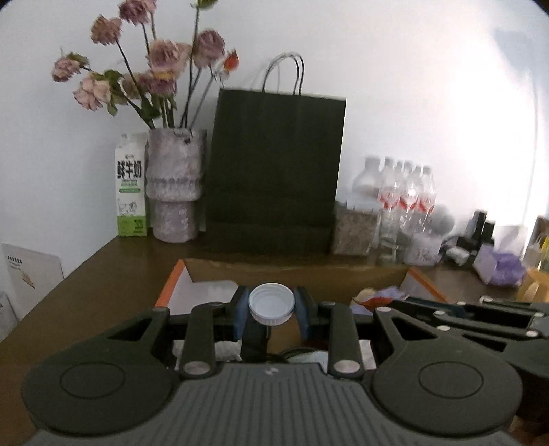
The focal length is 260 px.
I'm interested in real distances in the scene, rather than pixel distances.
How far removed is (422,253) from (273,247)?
354 millimetres

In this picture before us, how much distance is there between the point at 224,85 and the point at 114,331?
59.0 centimetres

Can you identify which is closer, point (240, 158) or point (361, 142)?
point (240, 158)

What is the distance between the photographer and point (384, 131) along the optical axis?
57.4cm

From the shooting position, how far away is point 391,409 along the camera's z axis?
41 mm

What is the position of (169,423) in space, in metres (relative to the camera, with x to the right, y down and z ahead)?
(-0.021, 0.039, 0.038)

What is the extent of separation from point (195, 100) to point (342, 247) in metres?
0.476

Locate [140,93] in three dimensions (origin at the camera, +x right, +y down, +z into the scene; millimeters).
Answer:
(-270, -279, 419)

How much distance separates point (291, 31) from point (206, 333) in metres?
0.660

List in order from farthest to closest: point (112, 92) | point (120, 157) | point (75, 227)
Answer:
point (75, 227) > point (120, 157) > point (112, 92)

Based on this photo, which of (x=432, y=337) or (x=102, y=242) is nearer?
(x=432, y=337)

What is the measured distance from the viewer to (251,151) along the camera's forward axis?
0.479 m

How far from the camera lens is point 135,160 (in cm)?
48.8

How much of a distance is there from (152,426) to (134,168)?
0.561m

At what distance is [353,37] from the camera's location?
488mm

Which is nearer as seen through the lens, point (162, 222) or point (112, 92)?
point (112, 92)

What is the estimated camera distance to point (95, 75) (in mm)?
316

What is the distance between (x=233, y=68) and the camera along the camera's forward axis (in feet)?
1.108

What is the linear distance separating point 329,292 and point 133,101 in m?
0.541

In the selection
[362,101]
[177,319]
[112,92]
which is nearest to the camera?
[177,319]

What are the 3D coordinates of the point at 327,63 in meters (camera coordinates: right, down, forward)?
(0.133, -0.402, 0.515)

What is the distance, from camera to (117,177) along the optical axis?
487mm

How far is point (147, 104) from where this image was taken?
16.93 inches
